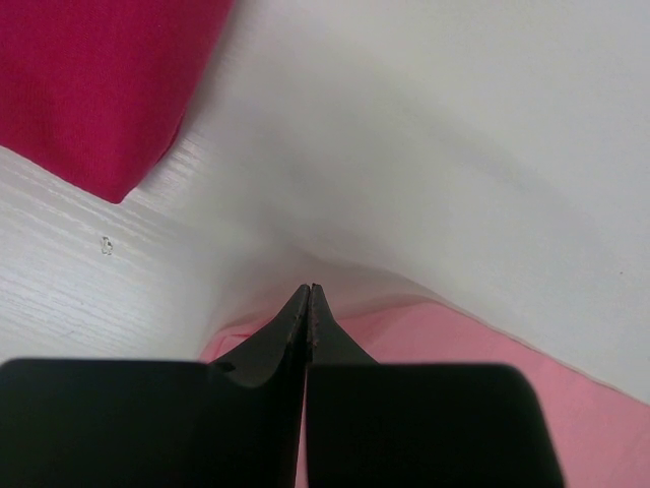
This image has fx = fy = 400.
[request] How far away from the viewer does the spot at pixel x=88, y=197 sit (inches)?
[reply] approximately 5.9 in
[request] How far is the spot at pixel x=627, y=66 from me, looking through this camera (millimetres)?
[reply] approximately 190 mm
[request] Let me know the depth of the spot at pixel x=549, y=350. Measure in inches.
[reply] approximately 8.8 in
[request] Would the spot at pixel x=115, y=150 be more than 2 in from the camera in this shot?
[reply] yes
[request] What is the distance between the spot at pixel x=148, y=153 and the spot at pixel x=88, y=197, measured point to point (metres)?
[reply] approximately 0.043 m
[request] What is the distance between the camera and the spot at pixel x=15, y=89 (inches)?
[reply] approximately 4.2 in
